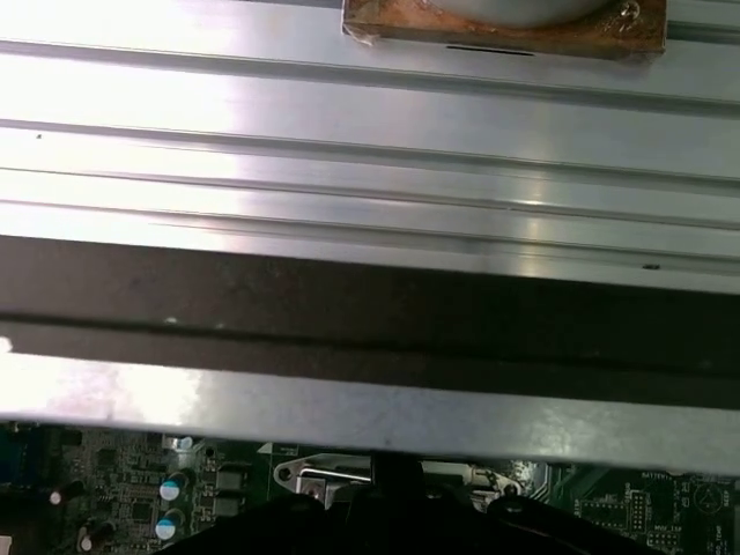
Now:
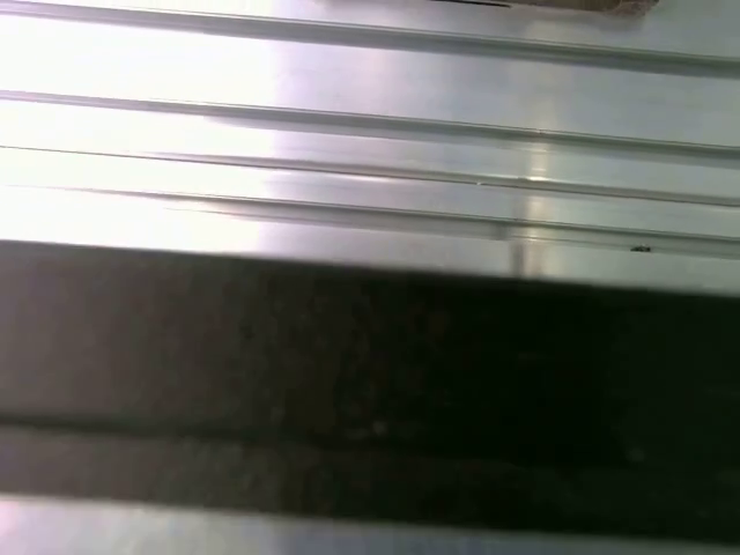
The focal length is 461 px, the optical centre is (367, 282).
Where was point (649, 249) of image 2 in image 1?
[657, 267]
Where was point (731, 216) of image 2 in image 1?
[730, 238]
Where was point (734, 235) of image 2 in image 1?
[733, 255]
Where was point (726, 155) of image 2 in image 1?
[725, 185]
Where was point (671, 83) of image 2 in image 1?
[675, 123]
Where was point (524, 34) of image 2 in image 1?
[547, 79]
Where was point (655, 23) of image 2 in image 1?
[660, 71]
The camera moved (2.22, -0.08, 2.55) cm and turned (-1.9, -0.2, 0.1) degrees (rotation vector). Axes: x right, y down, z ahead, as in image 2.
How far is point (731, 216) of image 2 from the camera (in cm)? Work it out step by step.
Match in image 1: (730, 238)
Lens distortion: small
With the camera's turn undone = (730, 238) rotated by (1.9, 0.2, -0.1) degrees = (734, 222)
Shift in y = 222 − 216 = 6 px, too small to triangulate
Depth by eye ≈ 20.1 cm
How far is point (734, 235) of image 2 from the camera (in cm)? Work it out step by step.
Match in image 1: (733, 255)
Lens distortion: small
With the camera's turn undone = (733, 255) rotated by (1.9, 0.2, -0.1) degrees = (736, 239)
Shift in y = 239 − 235 = 4 px, too small to triangulate
Depth by eye ≈ 20.1 cm
